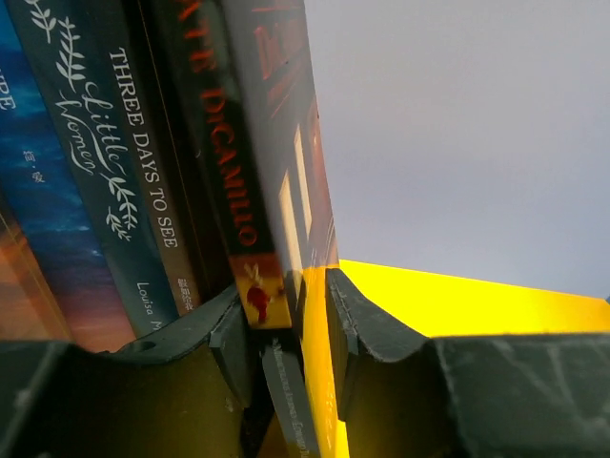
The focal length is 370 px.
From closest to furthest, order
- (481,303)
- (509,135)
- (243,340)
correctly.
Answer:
(243,340)
(481,303)
(509,135)

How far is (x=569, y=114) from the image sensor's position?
1.386ft

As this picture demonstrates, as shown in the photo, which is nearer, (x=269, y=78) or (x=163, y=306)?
(x=269, y=78)

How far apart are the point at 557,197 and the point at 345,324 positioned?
51.3 cm

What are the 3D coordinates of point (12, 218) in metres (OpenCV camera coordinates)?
(-0.090, -0.005, 0.112)

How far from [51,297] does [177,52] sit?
0.10 m

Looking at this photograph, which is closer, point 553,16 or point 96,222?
point 96,222

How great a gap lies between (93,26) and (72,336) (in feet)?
0.35

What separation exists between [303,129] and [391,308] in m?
0.17

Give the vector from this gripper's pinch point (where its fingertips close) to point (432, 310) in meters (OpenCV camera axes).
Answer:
(0.101, 0.042, 0.134)

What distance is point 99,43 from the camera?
0.08 meters

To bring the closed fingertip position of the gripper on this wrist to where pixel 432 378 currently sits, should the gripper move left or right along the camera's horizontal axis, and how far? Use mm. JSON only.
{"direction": "right", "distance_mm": 17}

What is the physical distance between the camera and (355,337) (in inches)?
3.11

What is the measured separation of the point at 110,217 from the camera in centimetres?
10.9

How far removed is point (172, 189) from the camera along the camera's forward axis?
0.326ft

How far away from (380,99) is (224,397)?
382 mm

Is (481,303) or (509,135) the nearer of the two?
(481,303)

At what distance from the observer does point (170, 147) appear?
9.4 cm

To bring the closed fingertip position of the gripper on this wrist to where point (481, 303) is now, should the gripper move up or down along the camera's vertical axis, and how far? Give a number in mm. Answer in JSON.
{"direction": "down", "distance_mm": 41}

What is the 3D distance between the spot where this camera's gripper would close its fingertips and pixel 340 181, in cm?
32.2

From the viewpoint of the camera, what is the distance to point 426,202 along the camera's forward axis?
48.2 centimetres

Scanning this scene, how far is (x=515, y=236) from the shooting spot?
517 millimetres

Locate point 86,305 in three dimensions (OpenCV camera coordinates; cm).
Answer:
(-7.7, 2.5, 12.8)

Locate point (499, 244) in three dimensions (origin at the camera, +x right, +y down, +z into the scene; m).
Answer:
(0.272, 0.015, 0.525)

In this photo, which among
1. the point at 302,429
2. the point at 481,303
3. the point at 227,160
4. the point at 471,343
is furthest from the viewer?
the point at 481,303

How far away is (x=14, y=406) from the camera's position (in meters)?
0.03

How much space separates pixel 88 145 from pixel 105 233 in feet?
0.09
